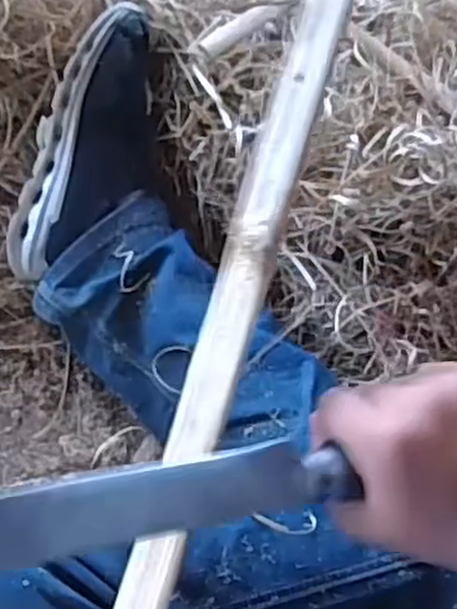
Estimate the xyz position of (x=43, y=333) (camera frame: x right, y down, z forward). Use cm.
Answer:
(-19.2, 3.1, 77.5)

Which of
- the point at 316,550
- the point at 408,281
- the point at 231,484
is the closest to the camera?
the point at 231,484

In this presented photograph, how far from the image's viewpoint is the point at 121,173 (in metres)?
0.74

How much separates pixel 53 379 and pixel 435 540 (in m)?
0.53

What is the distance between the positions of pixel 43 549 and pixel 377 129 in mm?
528

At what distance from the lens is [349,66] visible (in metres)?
0.72

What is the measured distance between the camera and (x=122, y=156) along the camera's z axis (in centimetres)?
74.4

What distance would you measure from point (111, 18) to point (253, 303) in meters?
0.47

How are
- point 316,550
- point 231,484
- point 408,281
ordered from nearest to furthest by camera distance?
point 231,484
point 316,550
point 408,281

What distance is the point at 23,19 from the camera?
736mm

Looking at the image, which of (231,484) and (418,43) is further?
(418,43)

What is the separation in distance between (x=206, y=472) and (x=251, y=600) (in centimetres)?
17.5

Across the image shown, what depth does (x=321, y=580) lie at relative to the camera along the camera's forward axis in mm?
446

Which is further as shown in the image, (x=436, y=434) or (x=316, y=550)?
(x=316, y=550)

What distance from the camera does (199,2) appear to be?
0.74 m

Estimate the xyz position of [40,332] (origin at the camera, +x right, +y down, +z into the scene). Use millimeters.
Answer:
(-194, 30, 774)

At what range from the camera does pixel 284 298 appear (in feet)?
2.37

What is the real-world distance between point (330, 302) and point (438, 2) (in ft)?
0.92

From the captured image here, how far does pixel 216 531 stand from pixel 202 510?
0.525 ft

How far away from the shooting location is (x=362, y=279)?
2.270 feet

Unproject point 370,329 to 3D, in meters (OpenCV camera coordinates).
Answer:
(0.127, 0.024, 0.681)

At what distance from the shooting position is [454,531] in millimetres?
307
